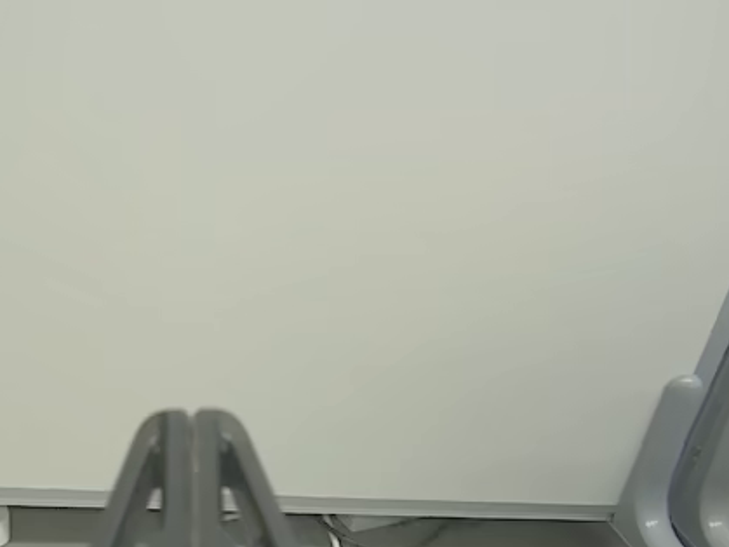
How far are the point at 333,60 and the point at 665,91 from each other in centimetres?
29.0

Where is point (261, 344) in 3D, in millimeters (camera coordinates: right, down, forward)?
(-93, 65, 777)

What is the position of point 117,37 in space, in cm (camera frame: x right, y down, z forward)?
(-18.7, -18.0, 64.8)

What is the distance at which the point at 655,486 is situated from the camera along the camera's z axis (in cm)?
95.6

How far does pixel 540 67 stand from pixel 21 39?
41.4cm

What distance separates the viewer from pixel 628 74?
2.533ft

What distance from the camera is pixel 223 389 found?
78.1 centimetres

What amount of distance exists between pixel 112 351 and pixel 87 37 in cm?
26.7

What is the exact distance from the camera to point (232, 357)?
0.774 metres

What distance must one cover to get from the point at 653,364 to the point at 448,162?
31.9 cm

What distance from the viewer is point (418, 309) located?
80.5 cm

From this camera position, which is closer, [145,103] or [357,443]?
[145,103]

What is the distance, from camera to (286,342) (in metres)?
0.784

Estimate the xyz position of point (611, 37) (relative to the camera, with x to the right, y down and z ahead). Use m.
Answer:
(0.196, -0.188, 0.756)

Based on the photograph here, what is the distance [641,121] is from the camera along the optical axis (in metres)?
0.793

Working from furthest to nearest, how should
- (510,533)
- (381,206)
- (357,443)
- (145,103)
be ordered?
(510,533), (357,443), (381,206), (145,103)

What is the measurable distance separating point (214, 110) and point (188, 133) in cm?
2.7

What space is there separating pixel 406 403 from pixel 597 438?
0.718 feet

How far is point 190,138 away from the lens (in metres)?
0.691

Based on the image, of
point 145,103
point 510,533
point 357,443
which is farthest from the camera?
point 510,533

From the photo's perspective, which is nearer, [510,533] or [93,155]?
[93,155]

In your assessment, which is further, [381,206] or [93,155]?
[381,206]

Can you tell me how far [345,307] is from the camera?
786 millimetres
